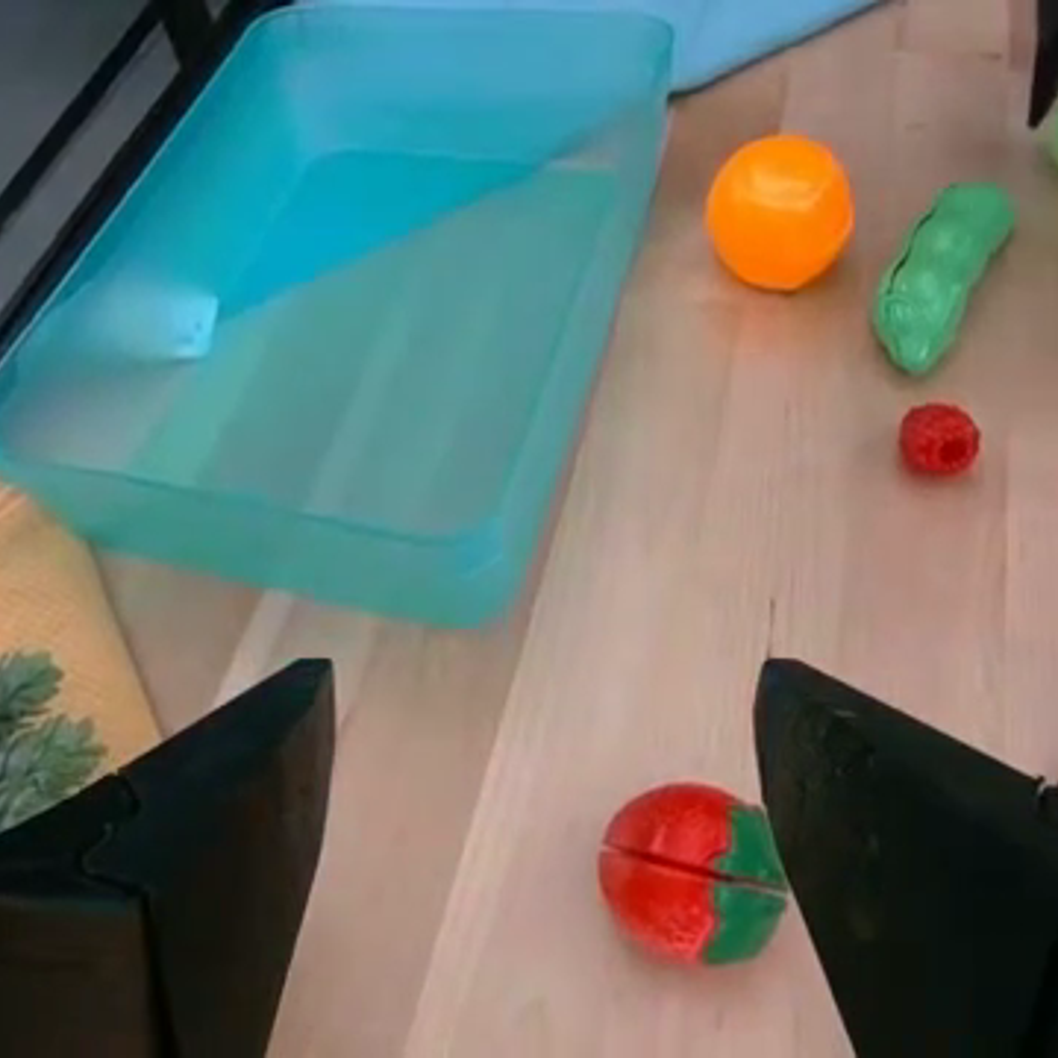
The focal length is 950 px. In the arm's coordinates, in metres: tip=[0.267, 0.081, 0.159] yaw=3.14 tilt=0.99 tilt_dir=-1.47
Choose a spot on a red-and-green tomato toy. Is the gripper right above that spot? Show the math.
Red-and-green tomato toy: at (695, 883)
Spot straight below the gripper: (611, 997)
Gap right in the image ≈ 0.023 m
Gap up in the image ≈ 0.017 m
Image right, in the arm's axes = (cos(yaw), sin(yaw)) = (cos(3.14), sin(3.14)) = (-1.000, 0.002)
Image up, in the arm's axes = (-sin(yaw), cos(yaw)) = (-0.002, -1.000)
Move = gap right × image right + gap up × image up = 0.023 × (-1.000, 0.002) + 0.017 × (-0.002, -1.000) = (-0.023, -0.017) m
New position = tip + move = (0.267, 0.081) + (-0.023, -0.017) = (0.244, 0.064) m
Distance to move = √((-0.023)² + (-0.017)²) = 0.029 m
Lined up (within 0.02 m)? 0.029 ≥ 0.02, so no
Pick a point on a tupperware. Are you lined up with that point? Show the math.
Tupperware: at (283, 398)
Spot straight below the gripper: (611, 997)
Gap right in the image ≈ -0.109 m
Gap up in the image ≈ 0.222 m
Image right, in the arm's axes = (cos(yaw), sin(yaw)) = (cos(3.14), sin(3.14)) = (-1.000, 0.002)
Image up, in the arm's axes = (-sin(yaw), cos(yaw)) = (-0.002, -1.000)
Move = gap right × image right + gap up × image up = -0.109 × (-1.000, 0.002) + 0.222 × (-0.002, -1.000) = (0.109, -0.222) m
New position = tip + move = (0.267, 0.081) + (0.109, -0.222) = (0.376, -0.141) m
Distance to move = √(0.109² + (-0.222)²) = 0.247 m
Lined up (within 0.02 m)? 0.247 ≥ 0.02, so no
